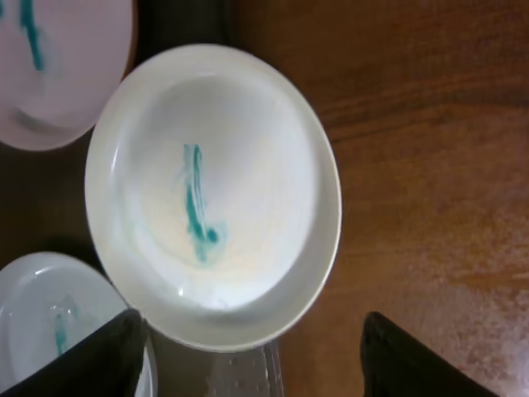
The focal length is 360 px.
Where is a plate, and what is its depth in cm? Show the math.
Pixel: (213, 196)
Edges: (212, 45), (212, 350)
Span in the image = 350 - 45 = 305 px
True span ≈ 18.6 cm
Distance = focal length · true span / span in the image = 360 · 18.6 / 305 = 22.0 cm
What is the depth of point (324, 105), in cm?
22.6
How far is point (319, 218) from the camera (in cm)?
20.6
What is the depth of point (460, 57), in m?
0.200
